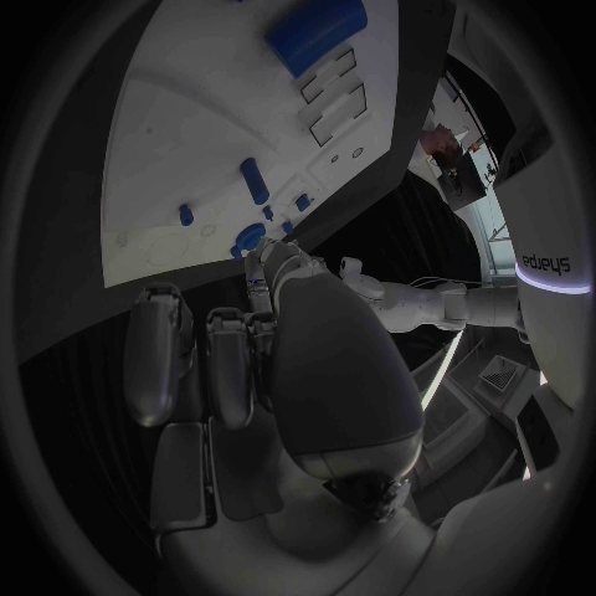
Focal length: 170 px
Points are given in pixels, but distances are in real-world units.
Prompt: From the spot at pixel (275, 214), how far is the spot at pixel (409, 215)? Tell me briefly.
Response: Approximately 124.2 cm.

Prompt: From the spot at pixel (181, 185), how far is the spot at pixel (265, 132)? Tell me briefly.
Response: Approximately 9.0 cm.

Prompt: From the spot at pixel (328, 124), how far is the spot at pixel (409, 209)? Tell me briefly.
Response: Approximately 132.5 cm.

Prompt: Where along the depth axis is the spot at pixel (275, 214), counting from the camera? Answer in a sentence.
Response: I'd say 30.0 cm.

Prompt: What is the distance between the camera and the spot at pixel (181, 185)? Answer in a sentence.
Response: It's about 11.5 cm away.

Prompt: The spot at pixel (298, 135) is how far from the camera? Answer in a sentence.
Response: It's roughly 15.9 cm from the lens.

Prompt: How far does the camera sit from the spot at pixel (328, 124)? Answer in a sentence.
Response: Its depth is about 13.8 cm.

